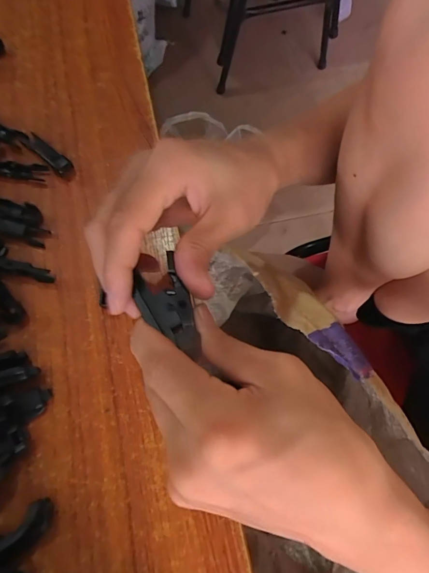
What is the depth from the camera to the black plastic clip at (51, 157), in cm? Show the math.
Edges: (28, 137), (71, 173)
Actual size across the view ≈ 4.7 cm
Size in pixels = √((71 - 28)² + (173 - 137)²) = 56 px
Focal length ≈ 360 px
Distance = focal length × actual size / size in pixels = 360 × 4.7 / 56 = 30.2 cm
